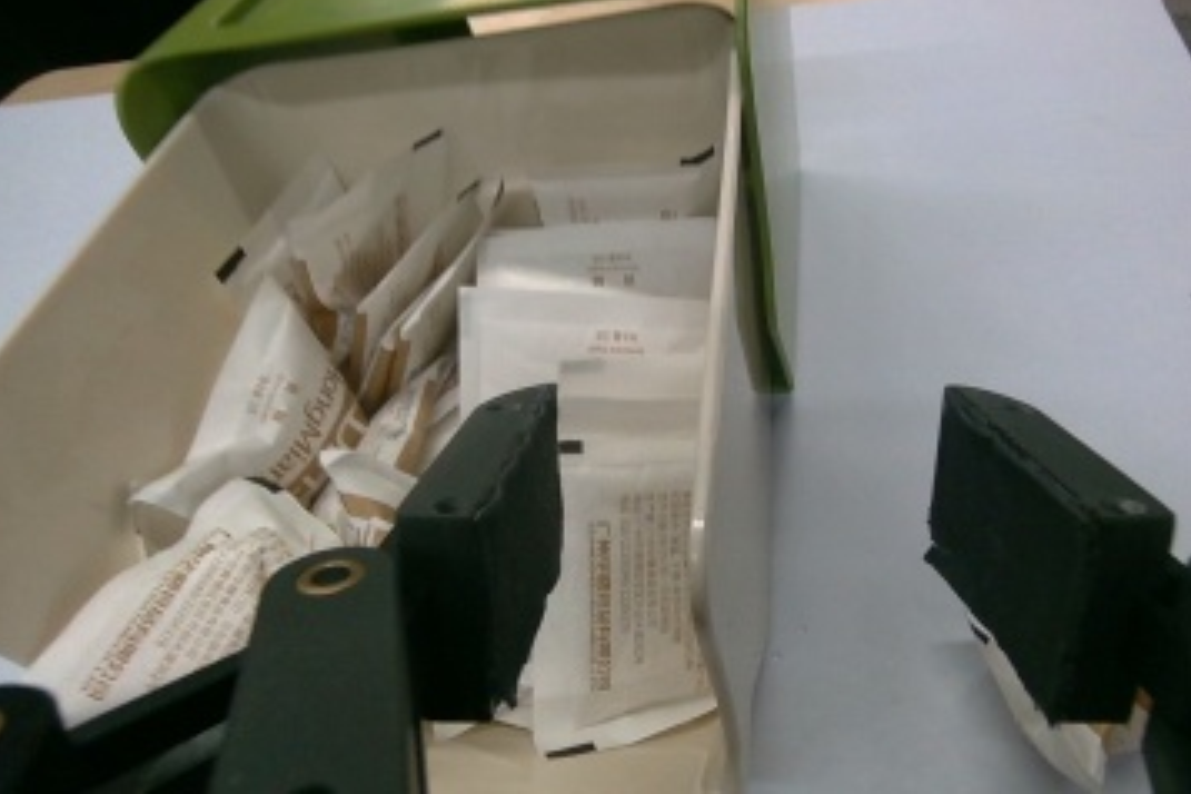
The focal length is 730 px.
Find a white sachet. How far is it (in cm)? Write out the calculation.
Position in the image: (618, 665)
Opposite edges: (613, 360), (624, 741)
Span in pixels = sqrt((624 - 613)^2 + (741 - 360)^2) = 381 px
Physical span: about 7.9 cm
Depth = focal length * physical span / span in pixels = 730 * 7.9 / 381 = 15.1 cm
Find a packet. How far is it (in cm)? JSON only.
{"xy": [281, 412], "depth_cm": 16.9}
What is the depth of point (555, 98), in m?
0.175
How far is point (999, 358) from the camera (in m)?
0.228
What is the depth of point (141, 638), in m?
0.133
